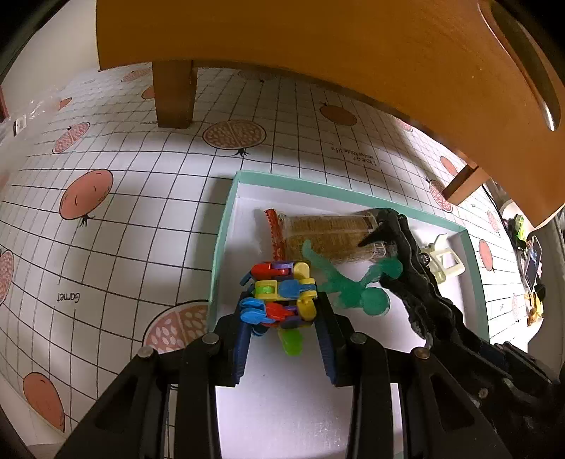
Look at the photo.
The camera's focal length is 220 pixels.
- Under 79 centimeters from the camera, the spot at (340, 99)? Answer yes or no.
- Yes.
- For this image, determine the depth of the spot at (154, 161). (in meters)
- 0.191 meters.
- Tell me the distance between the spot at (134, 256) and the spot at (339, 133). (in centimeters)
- 30.6 centimeters.
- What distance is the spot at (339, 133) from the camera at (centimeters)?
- 29.0 centimeters.
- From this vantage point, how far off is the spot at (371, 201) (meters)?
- 0.196 meters.
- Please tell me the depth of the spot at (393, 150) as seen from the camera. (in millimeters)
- 315 millimeters.
